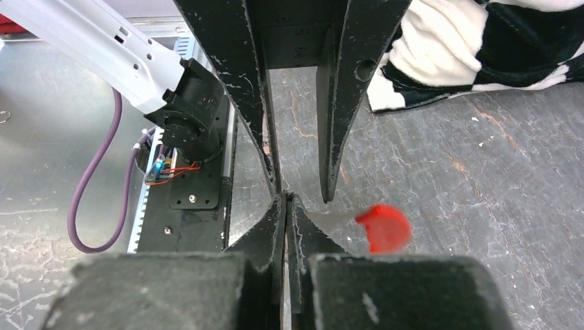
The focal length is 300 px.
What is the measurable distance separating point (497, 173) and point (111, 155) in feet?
1.90

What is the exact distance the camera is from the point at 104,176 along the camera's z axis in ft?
1.45

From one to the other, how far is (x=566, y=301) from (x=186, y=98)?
50.1cm

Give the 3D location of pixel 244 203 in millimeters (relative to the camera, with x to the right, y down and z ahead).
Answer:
(-67, 55, 420)

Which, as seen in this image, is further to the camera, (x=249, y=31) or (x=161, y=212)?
(x=161, y=212)

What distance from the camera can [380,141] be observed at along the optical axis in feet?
1.51

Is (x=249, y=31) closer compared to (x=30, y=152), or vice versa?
(x=249, y=31)

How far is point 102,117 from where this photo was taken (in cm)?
49.1

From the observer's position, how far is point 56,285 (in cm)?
37.2

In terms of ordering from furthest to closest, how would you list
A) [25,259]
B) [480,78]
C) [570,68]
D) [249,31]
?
[570,68] > [480,78] > [25,259] > [249,31]

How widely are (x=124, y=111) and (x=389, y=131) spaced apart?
1.428 feet

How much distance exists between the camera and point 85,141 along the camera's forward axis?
0.47 m

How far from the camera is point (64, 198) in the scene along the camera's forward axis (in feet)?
1.40

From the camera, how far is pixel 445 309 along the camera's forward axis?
3.0cm

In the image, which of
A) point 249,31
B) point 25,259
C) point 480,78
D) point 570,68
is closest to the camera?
point 249,31

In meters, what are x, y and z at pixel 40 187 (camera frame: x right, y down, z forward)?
(-0.371, 0.033, 0.435)

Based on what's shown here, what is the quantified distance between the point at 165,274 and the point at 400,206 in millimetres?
418

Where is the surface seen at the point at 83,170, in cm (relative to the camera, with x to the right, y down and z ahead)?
(-31.5, 0.8, 44.7)

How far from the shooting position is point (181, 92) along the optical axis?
329 millimetres

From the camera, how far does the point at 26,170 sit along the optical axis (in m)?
0.45

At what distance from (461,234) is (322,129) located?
0.34 metres

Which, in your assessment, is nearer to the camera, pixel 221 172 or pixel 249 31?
pixel 249 31

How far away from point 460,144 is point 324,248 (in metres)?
0.45
